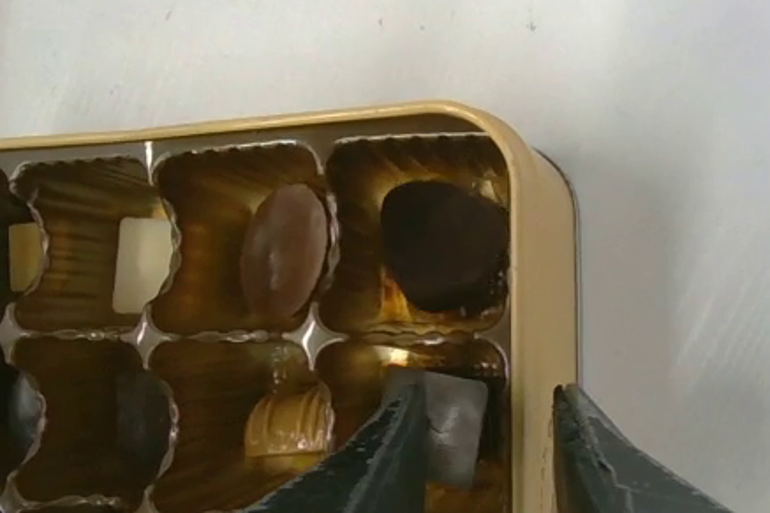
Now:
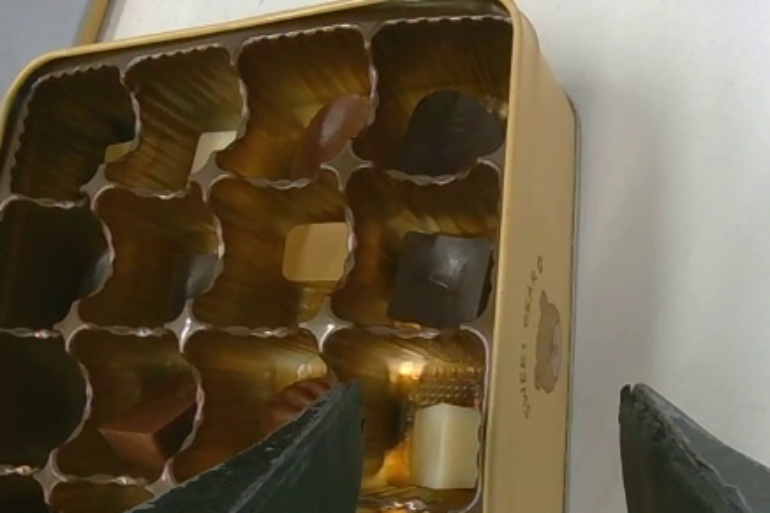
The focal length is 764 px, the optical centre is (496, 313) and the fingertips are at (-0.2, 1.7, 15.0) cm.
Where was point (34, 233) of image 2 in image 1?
out of view
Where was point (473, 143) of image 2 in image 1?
[462, 247]
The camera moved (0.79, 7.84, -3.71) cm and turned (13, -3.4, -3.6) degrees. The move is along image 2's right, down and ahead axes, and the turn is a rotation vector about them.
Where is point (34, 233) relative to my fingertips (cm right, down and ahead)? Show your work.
Match in image 1: out of view, so can't triangulate
Depth by eye ≈ 24.6 cm
Right of the camera = (x - centre x) * depth / focal length = (34 - 496) * 24.6 / 764 = -14.9 cm
Down from the camera = (y - centre y) * depth / focal length = (233 - 313) * 24.6 / 764 = -2.6 cm
From the fingertips = (right, down, depth) - fingertips = (-14.9, -2.6, 24.6) - (-0.2, 1.7, 15.0) = (-14.7, -4.3, 9.6) cm
Between the fingers? no
